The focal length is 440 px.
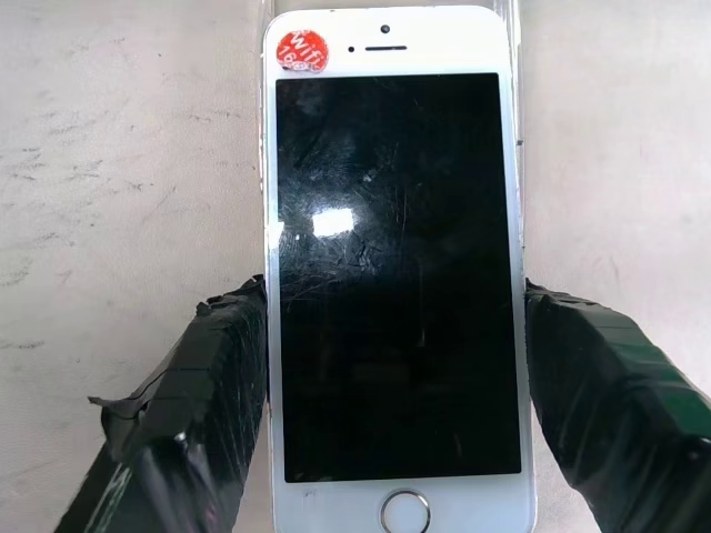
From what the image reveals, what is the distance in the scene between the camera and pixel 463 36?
0.316 feet

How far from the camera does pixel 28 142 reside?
97 mm

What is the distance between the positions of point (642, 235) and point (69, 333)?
14.4 centimetres

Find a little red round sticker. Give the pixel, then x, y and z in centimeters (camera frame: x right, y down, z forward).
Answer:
[302, 50], at (-1.0, -4.7, 9.5)

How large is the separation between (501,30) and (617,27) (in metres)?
0.04

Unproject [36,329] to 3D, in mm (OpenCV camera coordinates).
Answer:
(-70, 14, 96)

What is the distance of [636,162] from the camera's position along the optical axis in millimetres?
116

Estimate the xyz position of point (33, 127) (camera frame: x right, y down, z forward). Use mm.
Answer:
(-71, -31, 97)

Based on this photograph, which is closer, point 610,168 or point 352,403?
point 352,403

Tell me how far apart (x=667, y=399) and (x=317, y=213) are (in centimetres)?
6.7

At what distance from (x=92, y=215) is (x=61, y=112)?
0.02 metres

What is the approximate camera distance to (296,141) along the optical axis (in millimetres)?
94

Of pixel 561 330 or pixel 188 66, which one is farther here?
pixel 188 66

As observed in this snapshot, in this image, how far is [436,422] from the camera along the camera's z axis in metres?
0.09

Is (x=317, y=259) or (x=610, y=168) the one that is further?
(x=610, y=168)

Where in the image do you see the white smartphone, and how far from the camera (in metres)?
[394,268], 0.092 metres

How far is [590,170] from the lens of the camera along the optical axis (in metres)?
0.11

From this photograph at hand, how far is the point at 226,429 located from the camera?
2.57 inches

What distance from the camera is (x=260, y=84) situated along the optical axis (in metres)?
0.10
